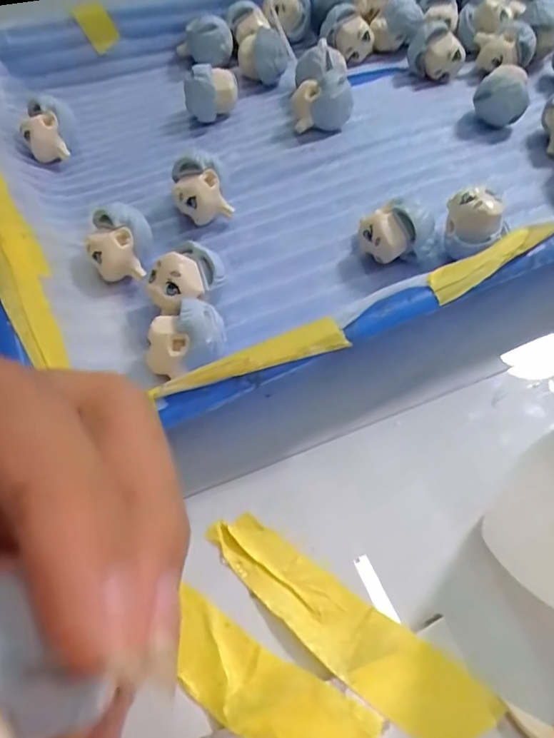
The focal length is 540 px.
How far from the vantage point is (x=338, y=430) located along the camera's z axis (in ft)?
0.580

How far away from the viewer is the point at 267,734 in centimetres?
13.0

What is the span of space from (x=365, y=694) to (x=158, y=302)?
0.132 m

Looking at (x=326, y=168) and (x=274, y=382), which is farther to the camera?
(x=326, y=168)

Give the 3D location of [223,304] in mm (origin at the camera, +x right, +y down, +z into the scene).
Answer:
(-20, -24, 200)

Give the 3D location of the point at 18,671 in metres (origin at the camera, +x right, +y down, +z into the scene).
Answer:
(-0.032, 0.038, 0.068)

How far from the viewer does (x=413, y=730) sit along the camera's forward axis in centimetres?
12.9

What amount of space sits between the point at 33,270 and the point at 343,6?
217mm

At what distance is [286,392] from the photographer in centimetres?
16.4

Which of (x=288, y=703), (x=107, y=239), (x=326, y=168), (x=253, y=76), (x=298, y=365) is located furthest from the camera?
(x=253, y=76)

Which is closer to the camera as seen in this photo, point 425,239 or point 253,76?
point 425,239

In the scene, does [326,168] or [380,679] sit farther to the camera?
[326,168]

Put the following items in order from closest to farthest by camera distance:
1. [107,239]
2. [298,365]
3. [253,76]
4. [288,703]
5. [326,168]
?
[288,703], [298,365], [107,239], [326,168], [253,76]

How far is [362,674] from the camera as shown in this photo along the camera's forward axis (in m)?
0.135

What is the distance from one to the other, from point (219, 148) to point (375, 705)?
22.5 centimetres

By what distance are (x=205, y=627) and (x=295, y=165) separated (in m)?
0.192

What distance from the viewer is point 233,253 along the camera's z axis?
8.54 inches

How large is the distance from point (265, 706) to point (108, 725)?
0.066 m

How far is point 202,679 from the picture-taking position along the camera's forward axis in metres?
0.139

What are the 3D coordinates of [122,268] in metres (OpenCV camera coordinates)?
(-0.057, -0.037, 0.202)

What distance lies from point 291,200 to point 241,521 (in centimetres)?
14.0

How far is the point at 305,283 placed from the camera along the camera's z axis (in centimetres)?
21.0

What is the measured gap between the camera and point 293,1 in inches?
11.41
